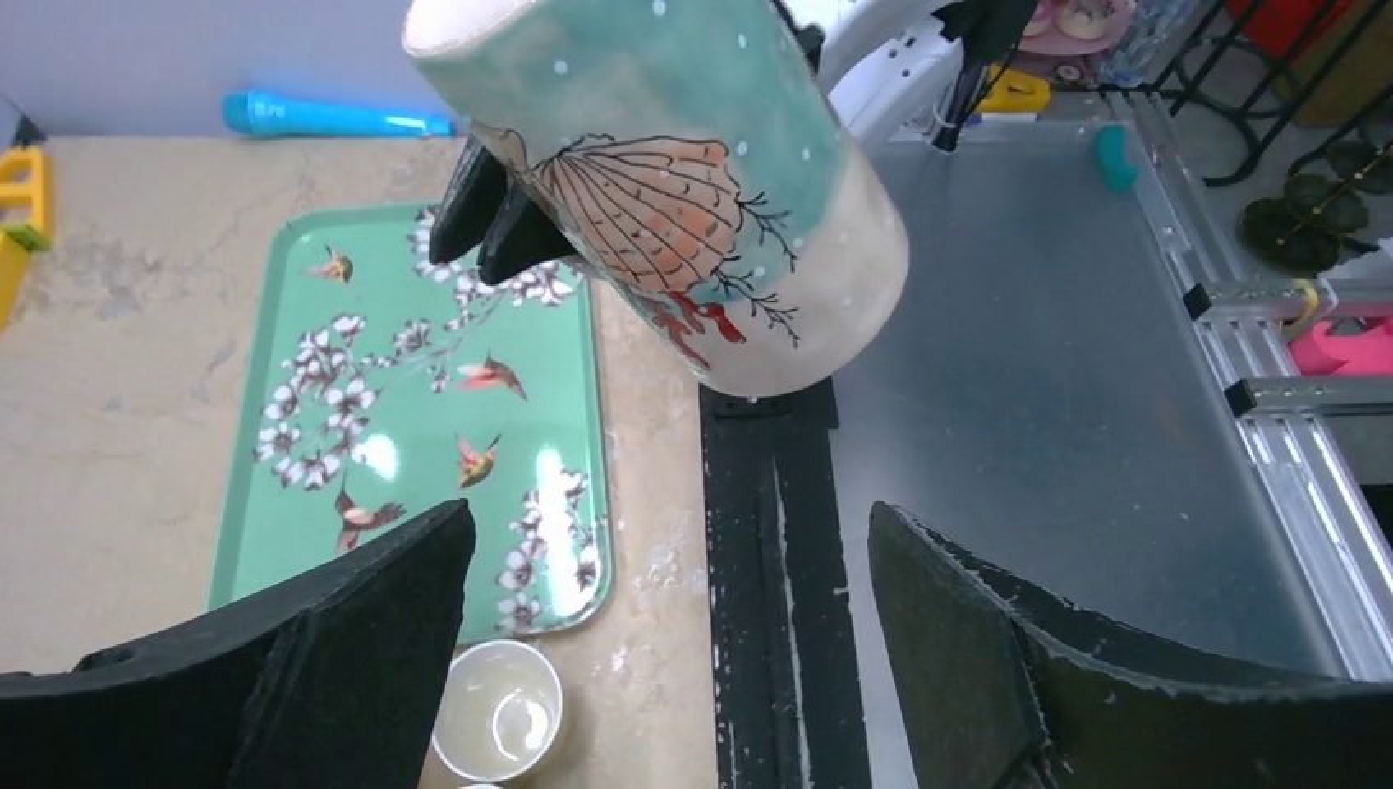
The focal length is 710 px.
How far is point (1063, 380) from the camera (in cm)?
67.5
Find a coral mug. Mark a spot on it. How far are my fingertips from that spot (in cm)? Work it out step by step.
Where the fingertips would meet: at (669, 517), depth ≈ 14.8 cm
Coral mug: at (646, 102), depth ≈ 15.5 cm
Forward = object depth - fingertip depth = 15.5 - 14.8 = 0.7 cm
Right of the fingertips ≈ -0.5 cm
Down from the fingertips ≈ -9.0 cm
Distance = sqrt(forward^2 + right^2 + down^2) = sqrt(0.7^2 + (-0.5)^2 + (-9.0)^2) = 9.0 cm
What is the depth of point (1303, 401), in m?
0.648
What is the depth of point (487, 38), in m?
0.143
